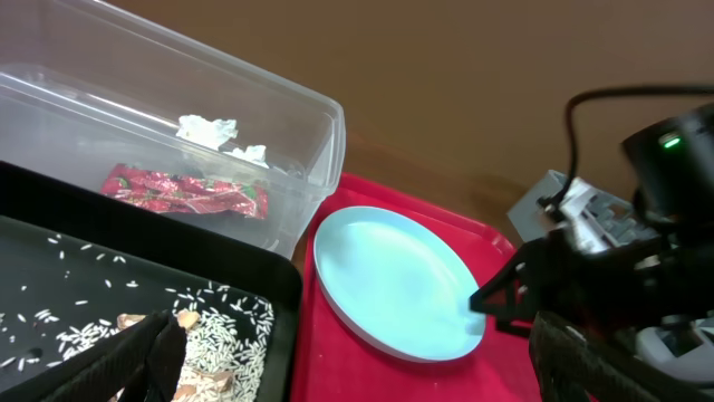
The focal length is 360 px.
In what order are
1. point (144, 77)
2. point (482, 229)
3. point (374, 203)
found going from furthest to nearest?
point (482, 229), point (374, 203), point (144, 77)

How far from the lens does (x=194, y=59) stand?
14.38 inches

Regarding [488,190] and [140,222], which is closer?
[140,222]

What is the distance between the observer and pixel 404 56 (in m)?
0.543

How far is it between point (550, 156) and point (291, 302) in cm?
57.7

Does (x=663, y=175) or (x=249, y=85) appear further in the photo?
(x=249, y=85)

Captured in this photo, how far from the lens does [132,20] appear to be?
345mm

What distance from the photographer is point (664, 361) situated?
364mm

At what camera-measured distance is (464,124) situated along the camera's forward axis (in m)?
0.612

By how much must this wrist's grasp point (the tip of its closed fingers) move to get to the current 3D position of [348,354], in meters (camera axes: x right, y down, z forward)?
(-0.006, 0.085, 0.186)

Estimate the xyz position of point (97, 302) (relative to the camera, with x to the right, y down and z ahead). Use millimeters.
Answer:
(-168, 65, 232)

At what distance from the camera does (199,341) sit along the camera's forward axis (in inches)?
9.35

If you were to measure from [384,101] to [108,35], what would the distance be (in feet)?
1.208

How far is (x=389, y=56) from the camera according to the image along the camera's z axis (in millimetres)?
542

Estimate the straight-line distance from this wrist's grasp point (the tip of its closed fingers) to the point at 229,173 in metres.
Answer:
0.174

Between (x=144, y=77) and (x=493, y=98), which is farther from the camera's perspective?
(x=493, y=98)

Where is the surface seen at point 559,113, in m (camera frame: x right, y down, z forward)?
(0.342, -0.150, 0.609)

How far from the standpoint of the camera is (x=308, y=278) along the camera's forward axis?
314mm

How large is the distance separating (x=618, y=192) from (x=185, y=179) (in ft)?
2.587

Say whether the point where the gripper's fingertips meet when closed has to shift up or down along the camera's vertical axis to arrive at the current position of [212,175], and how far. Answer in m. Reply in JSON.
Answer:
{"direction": "up", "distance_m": 0.051}

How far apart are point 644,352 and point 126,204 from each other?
1.665 ft

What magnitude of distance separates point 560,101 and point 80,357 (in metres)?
0.686

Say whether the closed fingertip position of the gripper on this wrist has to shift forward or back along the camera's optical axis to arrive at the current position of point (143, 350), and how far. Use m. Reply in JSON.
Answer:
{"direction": "back", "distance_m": 0.017}

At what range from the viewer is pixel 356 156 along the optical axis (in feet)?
1.835

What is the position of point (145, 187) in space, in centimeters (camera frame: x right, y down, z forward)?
(-14.8, -1.1, 25.1)

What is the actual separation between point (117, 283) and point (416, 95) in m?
0.479

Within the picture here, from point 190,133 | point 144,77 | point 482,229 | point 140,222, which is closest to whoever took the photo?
point 140,222
